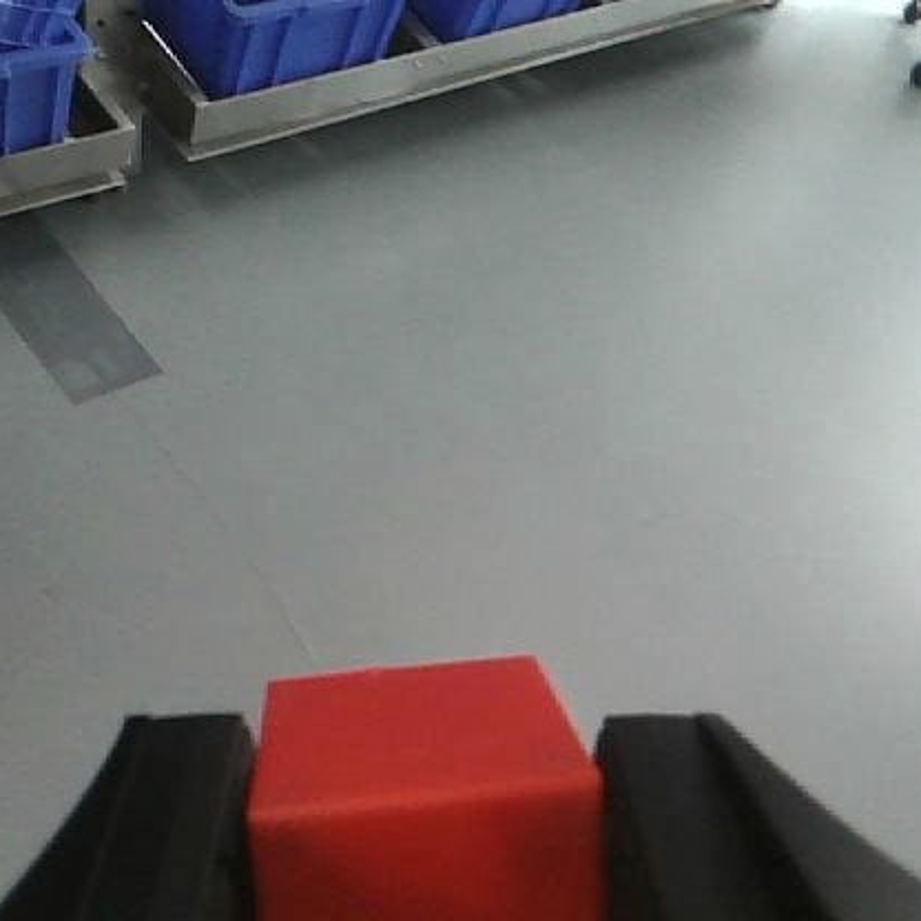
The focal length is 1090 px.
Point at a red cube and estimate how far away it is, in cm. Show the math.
Position in the image: (426, 853)
Edges: (253, 874), (602, 857)
Apparent span = sqrt((602 - 253)**2 + (874 - 857)**2) = 349 px
Real span ~ 3.5 cm
Distance from the camera = focal length * real span / apparent span = 1090 * 3.5 / 349 = 10.9 cm
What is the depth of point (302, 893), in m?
0.11
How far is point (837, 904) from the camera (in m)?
0.08
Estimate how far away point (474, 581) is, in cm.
139.4
